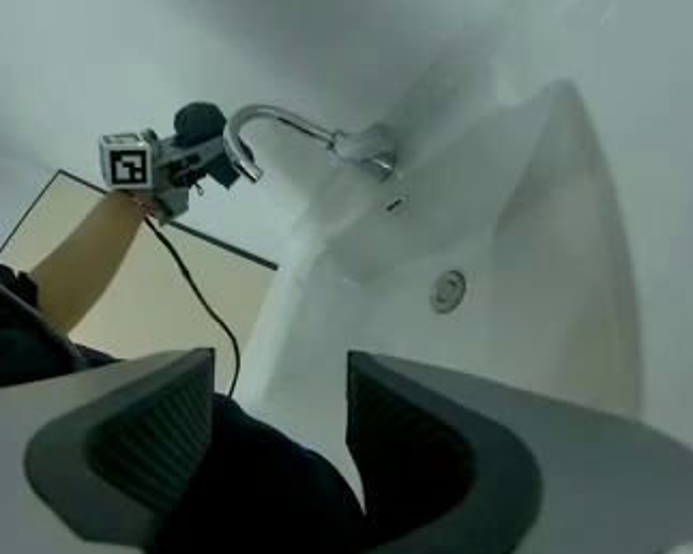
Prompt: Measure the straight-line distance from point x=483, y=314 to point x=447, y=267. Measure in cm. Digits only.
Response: 11.7

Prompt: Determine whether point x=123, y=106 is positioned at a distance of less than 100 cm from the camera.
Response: yep

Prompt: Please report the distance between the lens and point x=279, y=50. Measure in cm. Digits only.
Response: 40.6

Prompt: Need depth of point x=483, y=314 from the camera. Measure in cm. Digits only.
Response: 43.3

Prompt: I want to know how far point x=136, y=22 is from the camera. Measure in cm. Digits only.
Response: 36.9

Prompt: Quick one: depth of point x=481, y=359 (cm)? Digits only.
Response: 40.7

